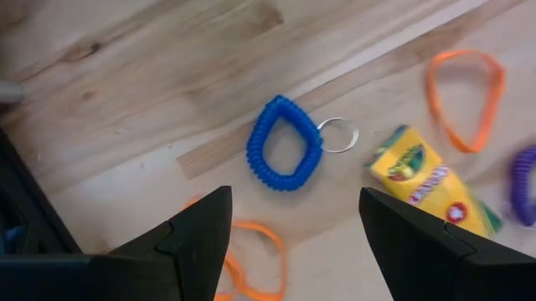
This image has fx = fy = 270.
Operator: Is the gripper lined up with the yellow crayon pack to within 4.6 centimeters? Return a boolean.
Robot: false
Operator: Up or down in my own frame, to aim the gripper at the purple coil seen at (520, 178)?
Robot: down
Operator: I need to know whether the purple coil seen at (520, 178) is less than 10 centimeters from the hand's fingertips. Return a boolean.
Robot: false
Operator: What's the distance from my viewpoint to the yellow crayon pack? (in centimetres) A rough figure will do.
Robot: 16 centimeters
